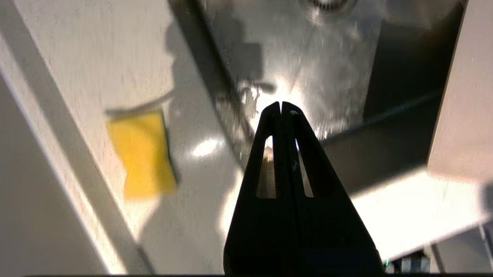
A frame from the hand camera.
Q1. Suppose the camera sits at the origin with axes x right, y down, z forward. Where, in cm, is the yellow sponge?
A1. -13.3, 3.8, 33.2

